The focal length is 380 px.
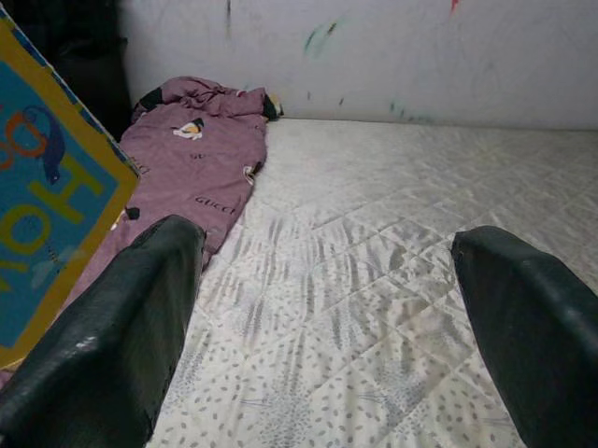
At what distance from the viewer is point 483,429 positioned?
1.473 feet

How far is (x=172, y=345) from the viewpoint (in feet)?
0.263

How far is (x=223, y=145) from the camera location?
1.090 meters

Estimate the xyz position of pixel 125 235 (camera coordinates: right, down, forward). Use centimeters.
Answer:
(-33.5, 2.9, 73.3)

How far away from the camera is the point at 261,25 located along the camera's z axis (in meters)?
1.279

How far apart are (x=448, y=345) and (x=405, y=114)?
103.0 centimetres

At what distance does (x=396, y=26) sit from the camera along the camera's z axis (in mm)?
1248

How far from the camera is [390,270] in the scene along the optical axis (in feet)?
2.263

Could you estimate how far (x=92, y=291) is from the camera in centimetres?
6.4

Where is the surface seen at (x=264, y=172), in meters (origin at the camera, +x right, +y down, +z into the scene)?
(-0.092, -0.130, 1.022)

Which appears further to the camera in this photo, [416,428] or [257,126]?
[257,126]

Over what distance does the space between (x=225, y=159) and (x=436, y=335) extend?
695mm

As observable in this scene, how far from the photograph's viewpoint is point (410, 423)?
1.489ft

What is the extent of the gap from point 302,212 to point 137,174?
0.559 meters

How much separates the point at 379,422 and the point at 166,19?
4.471 feet

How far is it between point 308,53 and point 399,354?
1096 millimetres

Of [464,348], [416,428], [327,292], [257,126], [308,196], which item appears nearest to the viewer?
[416,428]

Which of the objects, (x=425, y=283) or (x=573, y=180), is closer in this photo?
(x=425, y=283)

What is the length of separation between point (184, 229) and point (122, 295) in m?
0.028

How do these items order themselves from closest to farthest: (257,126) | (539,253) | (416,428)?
(539,253)
(416,428)
(257,126)

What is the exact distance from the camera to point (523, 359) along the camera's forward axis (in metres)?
0.073

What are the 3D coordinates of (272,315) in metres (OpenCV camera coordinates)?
(-0.042, 0.150, 0.598)

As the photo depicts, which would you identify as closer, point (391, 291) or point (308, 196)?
point (391, 291)
